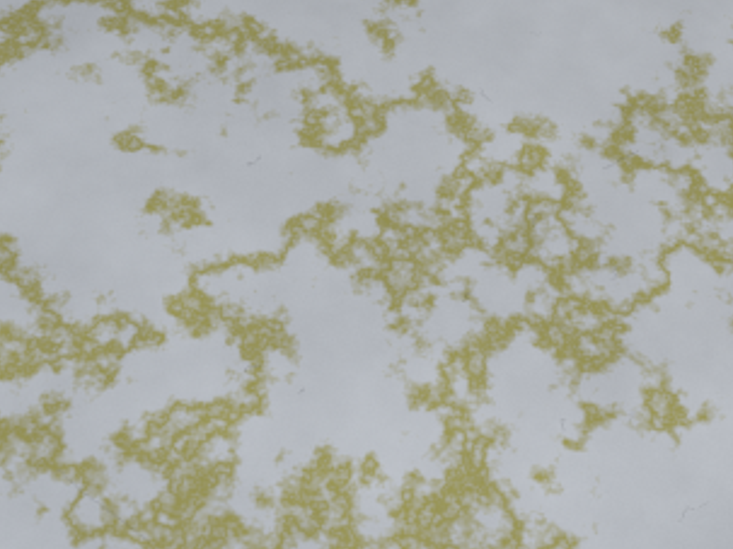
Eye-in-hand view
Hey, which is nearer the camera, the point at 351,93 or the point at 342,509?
The point at 342,509.

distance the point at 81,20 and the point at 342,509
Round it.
~25 cm.

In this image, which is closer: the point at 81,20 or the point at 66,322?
The point at 66,322.

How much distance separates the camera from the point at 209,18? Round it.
~55 cm.

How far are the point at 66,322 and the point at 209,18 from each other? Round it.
~16 cm.

